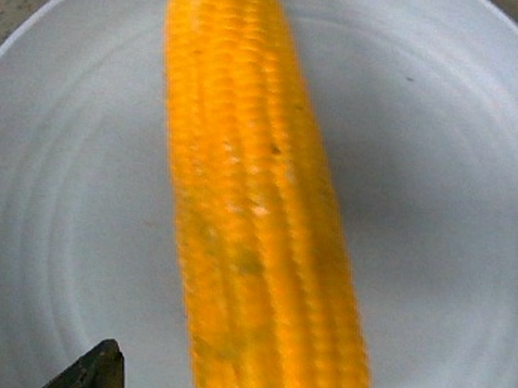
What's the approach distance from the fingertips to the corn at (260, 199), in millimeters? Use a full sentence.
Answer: The along-axis distance from the fingertips to the corn at (260, 199) works out to 68mm.
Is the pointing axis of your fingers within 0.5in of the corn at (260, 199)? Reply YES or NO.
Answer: NO.
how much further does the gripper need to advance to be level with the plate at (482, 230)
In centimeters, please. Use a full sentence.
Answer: Measured along the approach axis, the fingertips are short of the plate at (482, 230) by 10.3cm.
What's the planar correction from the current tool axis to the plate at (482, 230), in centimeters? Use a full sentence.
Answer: The in-plane displacement from the gripper axis to the plate at (482, 230) amounts to 4.9cm to the right and 3.8cm down.
